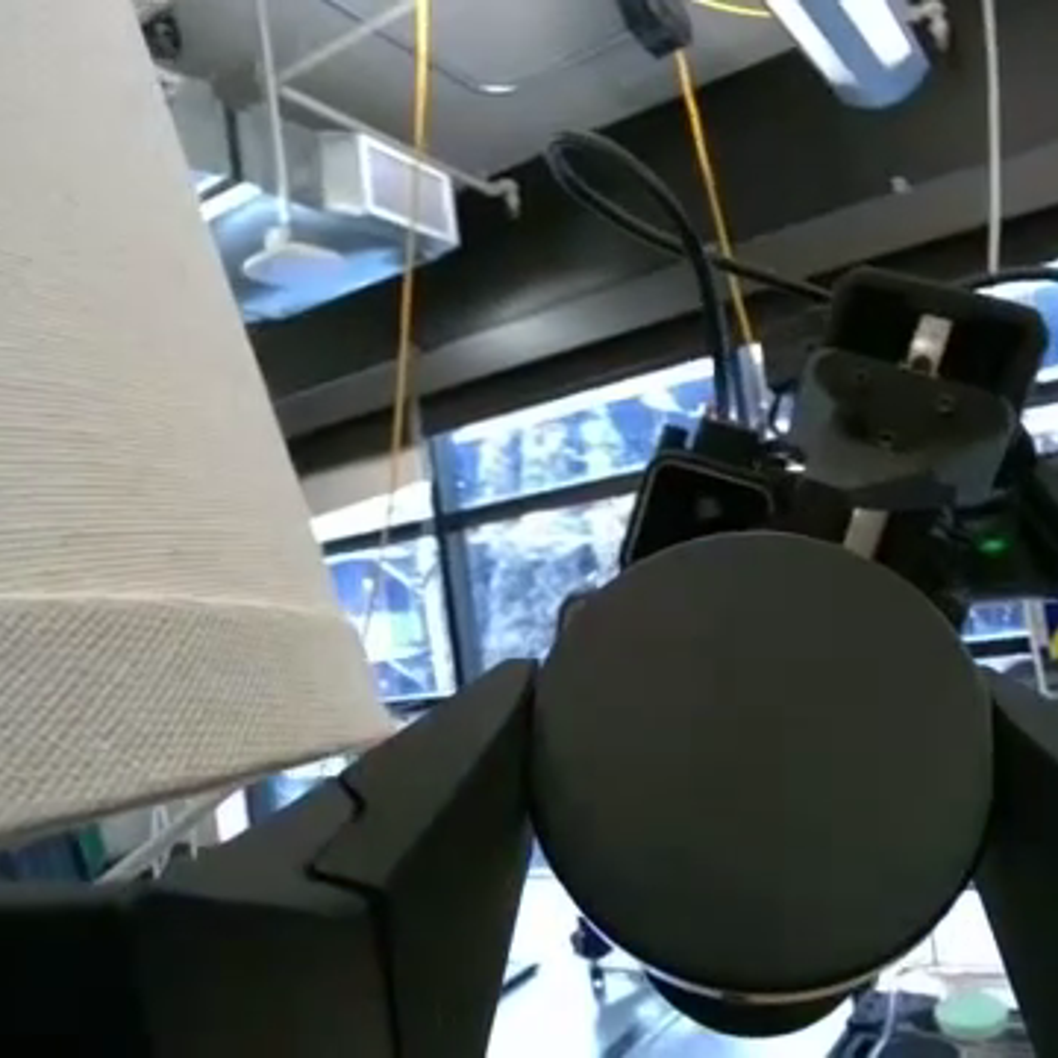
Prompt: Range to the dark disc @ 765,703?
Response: I'd say 90 mm.

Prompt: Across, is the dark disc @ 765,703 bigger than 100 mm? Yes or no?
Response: No.

